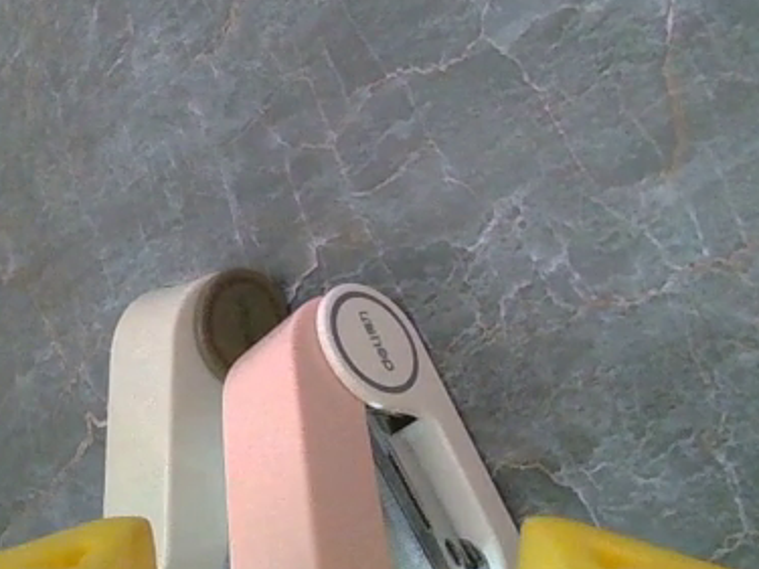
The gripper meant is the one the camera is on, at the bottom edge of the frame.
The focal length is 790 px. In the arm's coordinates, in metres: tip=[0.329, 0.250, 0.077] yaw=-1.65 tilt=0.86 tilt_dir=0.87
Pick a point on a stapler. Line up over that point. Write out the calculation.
Stapler: at (306, 527)
Where the gripper would land: (571, 461)
Offset right in the image ≈ -0.021 m
Offset up in the image ≈ -0.006 m
Image right, in the arm's axes = (cos(yaw), sin(yaw)) = (cos(-1.65), sin(-1.65)) = (-0.079, -0.997)
Image up, in the arm's axes = (-sin(yaw), cos(yaw)) = (0.997, -0.079)
Move = offset right × image right + offset up × image up = -0.021 × (-0.079, -0.997) + (-0.006) × (0.997, -0.079) = (-0.004, 0.021) m
Target = tip + move = (0.329, 0.250) + (-0.004, 0.021) = (0.325, 0.271) m
Distance to move = √((-0.004)² + 0.021²) = 0.021 m
Lined up already (within 0.02 m)? 0.021 ≥ 0.02, so no
